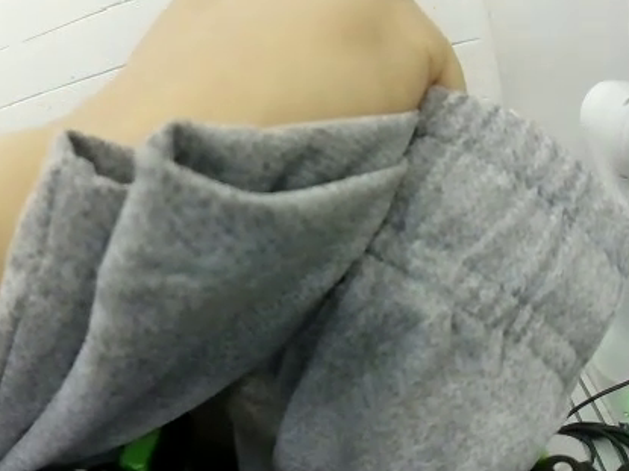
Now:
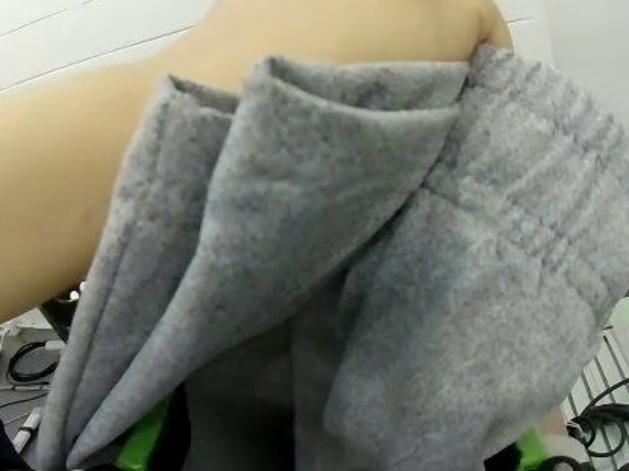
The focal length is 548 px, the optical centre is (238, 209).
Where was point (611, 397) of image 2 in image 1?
[578, 416]
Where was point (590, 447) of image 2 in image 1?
hidden
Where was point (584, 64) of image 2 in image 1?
[531, 81]
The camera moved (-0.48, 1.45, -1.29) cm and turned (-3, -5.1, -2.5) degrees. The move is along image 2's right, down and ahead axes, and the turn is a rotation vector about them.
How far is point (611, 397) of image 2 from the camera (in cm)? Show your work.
In image 1: (578, 416)
Lens distortion: too large to triangulate
Depth by eye: about 57.9 cm
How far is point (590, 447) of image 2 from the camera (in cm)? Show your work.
In image 1: hidden, so can't triangulate
Depth by eye: about 52.7 cm
